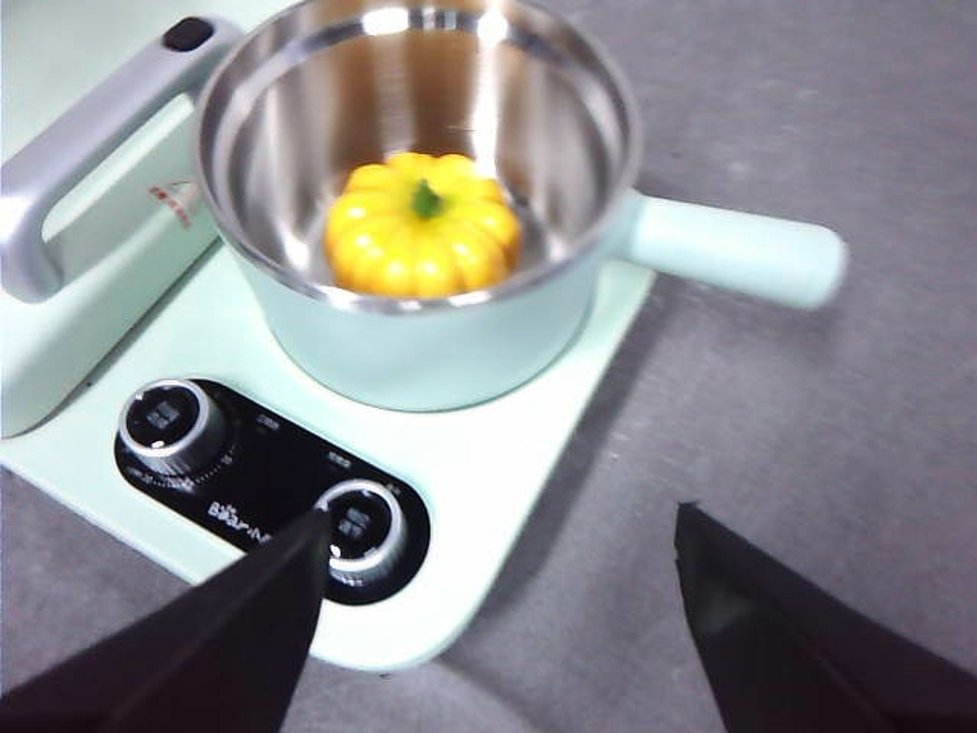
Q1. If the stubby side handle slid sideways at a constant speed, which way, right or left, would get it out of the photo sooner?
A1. right

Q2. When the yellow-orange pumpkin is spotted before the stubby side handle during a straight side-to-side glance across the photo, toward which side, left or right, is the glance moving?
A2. right

